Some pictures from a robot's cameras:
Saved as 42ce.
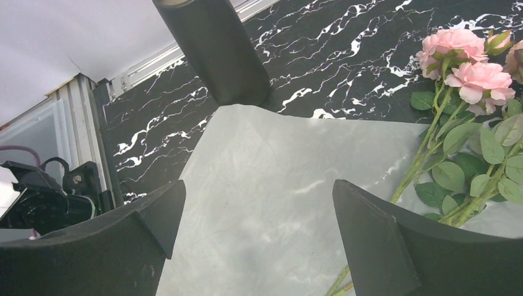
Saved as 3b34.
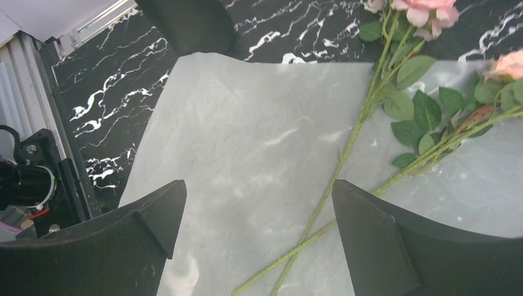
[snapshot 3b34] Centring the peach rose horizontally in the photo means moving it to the left.
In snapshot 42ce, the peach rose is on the right.
